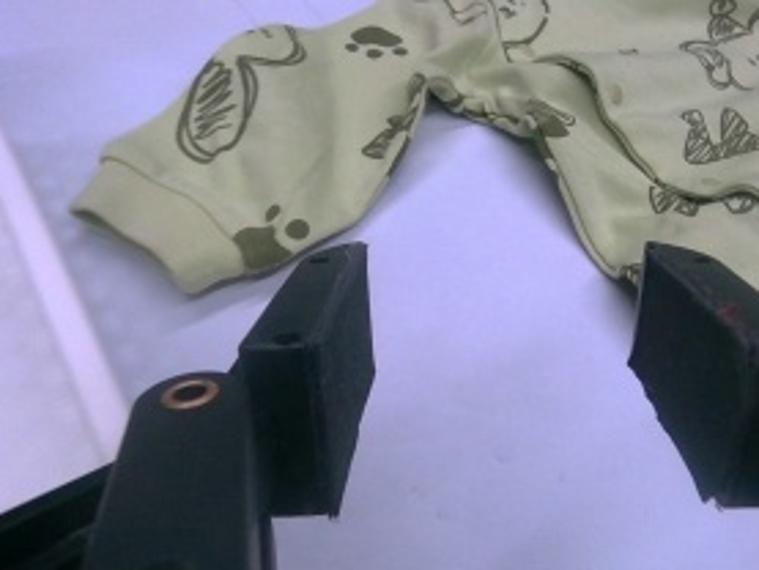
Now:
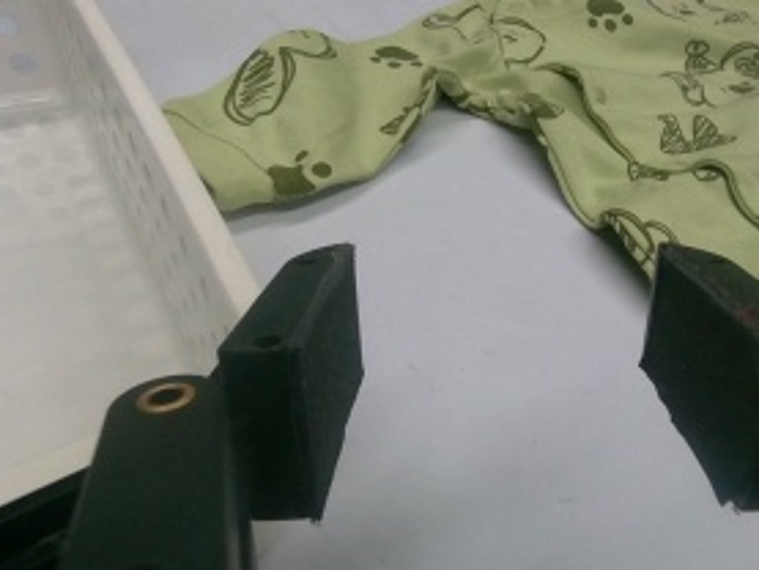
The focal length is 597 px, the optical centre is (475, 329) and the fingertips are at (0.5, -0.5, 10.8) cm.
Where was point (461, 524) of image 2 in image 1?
out of view
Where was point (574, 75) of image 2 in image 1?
[584, 72]
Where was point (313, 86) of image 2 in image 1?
[281, 108]
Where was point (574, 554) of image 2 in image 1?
out of view
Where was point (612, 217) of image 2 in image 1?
[634, 266]
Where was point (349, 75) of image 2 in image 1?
[322, 78]
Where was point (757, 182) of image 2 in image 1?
out of view
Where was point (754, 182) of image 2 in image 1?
out of view
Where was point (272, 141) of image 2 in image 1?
[237, 188]
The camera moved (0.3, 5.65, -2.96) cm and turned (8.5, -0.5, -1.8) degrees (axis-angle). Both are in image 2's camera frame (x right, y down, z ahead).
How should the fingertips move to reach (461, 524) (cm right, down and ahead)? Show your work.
Match in image 1: out of view, so can't triangulate
Depth ≈ 15.6 cm
Right of the camera = (x - centre x) * depth / focal length = (461 - 475) * 15.6 / 597 = -0.4 cm
Down from the camera = (y - centre y) * depth / focal length = (524 - 329) * 15.6 / 597 = 5.1 cm
From the fingertips = (right, down, depth) - fingertips = (-0.4, 5.1, 15.6) - (0.5, -0.5, 10.8) = (-0.9, 5.6, 4.8) cm
Would closing now pinch that exact spot? no
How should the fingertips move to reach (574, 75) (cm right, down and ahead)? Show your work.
Match in image 1: (584, 72)
Lens distortion: small
Without the rotation = (584, 72) rotated by (-8.5, 0.5, 1.8) degrees = (590, 174)
Shift in y = 174 - 75 = 99 px
Pixels from centre = 174 - 329 = -155 px
Depth = (focal length * move down - pixels from centre * move ahead) / shift = (597 * 5.65 - (-155) * (-2.96)) / 99 = (3373.05 - 458.8) / 99 = 2914.25 / 99 = 29.4 cm
Right of the camera = (x - centre x) * depth / focal length = (574 - 475) * 29.4 / 597 = 4.9 cm
Down from the camera = (y - centre y) * depth / focal length = (75 - 329) * 29.4 / 597 = -12.5 cm
From the fingertips = (right, down, depth) - fingertips = (4.9, -12.5, 29.4) - (0.5, -0.5, 10.8) = (4.4, -12.0, 18.6) cm
Would closing now pinch that exact spot? no
